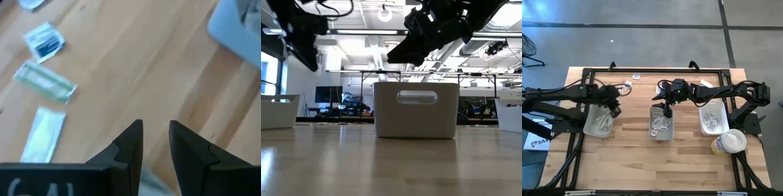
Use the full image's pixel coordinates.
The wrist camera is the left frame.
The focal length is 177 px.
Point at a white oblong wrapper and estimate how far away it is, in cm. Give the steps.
Location: (43, 133)
Edge pixels: (29, 132), (57, 142)
Size in the image = √((57 − 29)² + (142 − 132)²) = 30 px
Actual size ≈ 4.2 cm
Distance from the camera = focal length × actual size / size in the image = 177 × 4.2 / 30 = 24.8 cm
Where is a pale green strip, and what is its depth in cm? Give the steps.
Location: (45, 81)
Edge pixels: (19, 67), (70, 95)
Size in the image = √((70 − 19)² + (95 − 67)²) = 58 px
Actual size ≈ 8.8 cm
Distance from the camera = focal length × actual size / size in the image = 177 × 8.8 / 58 = 26.9 cm
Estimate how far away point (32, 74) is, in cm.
25.7
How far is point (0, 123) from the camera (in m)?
0.244
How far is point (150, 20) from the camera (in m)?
0.279
